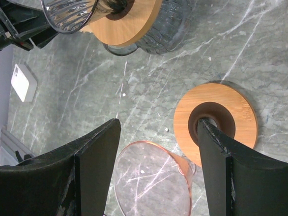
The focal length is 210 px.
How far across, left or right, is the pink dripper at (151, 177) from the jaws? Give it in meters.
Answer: Left by 0.021 meters.
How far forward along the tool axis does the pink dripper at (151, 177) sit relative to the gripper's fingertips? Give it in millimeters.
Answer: 49 millimeters.
